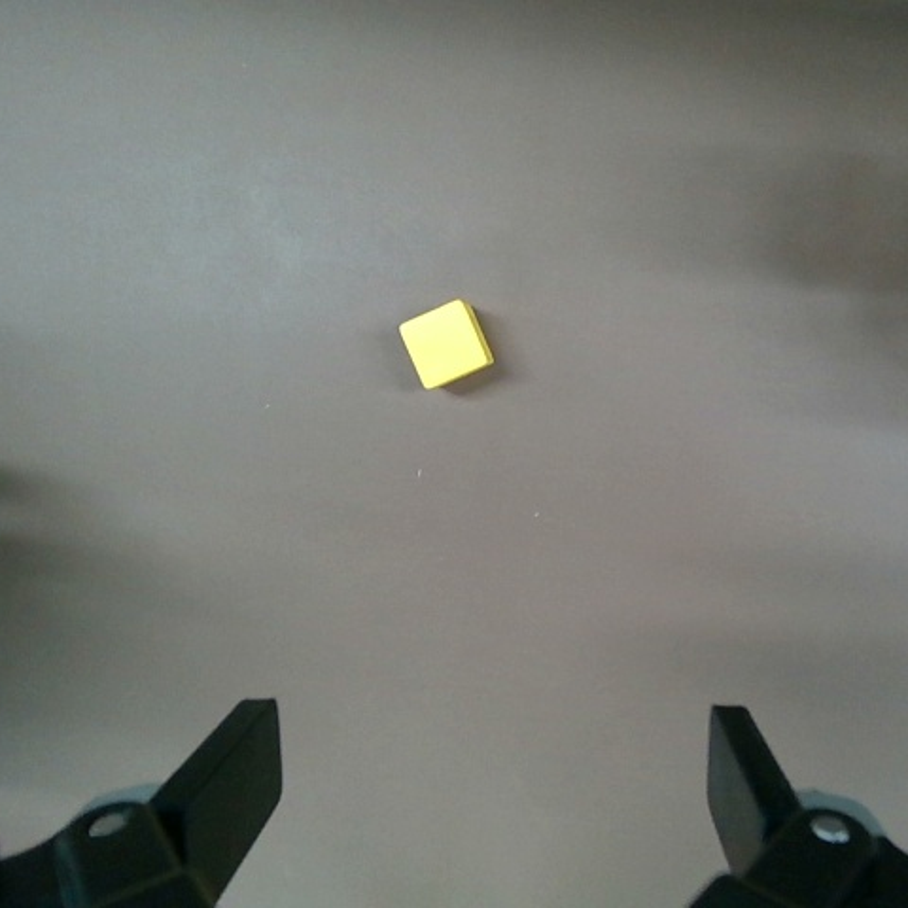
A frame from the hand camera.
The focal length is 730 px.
Estimate depth: the block @ x=445, y=341. Reply in plain English.
Answer:
It's roughly 51.4 centimetres from the lens.
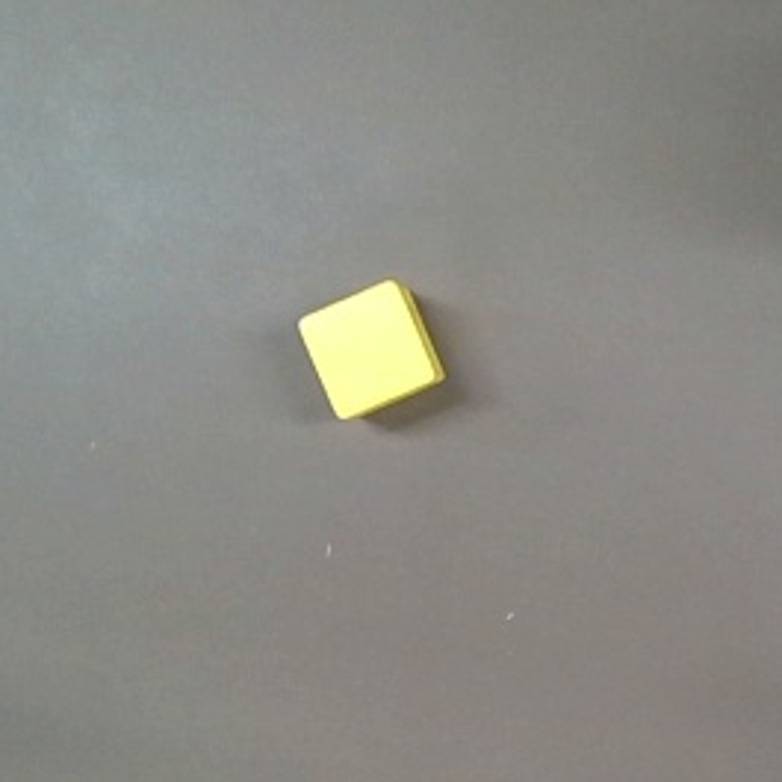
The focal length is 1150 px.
Estimate depth: the block @ x=376, y=358. Reply in plain English.
Answer:
It's roughly 51.7 centimetres from the lens.
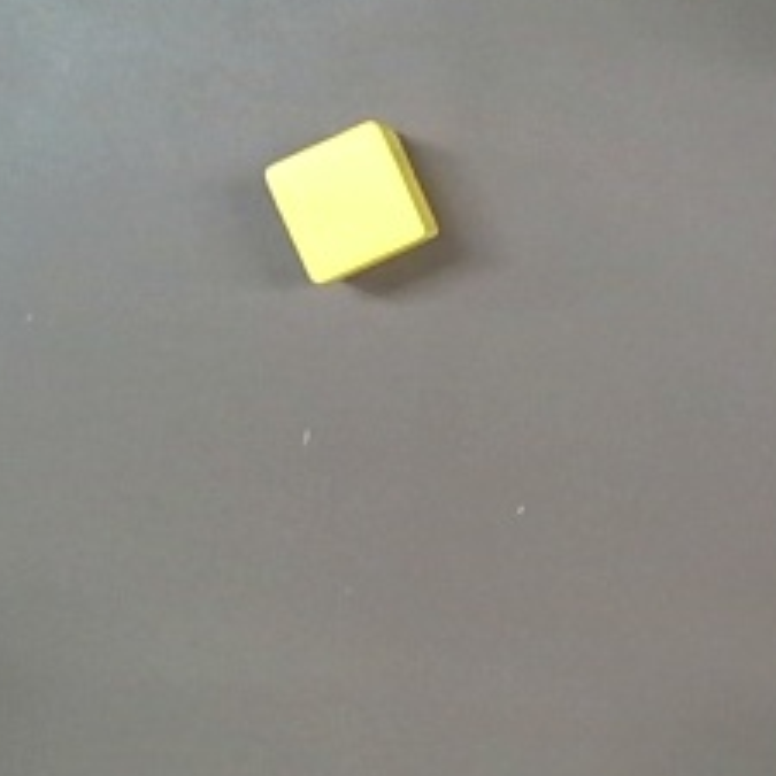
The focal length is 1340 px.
Estimate depth: the block @ x=350, y=191. Reply in plain English.
Answer:
It's roughly 51.5 centimetres from the lens.
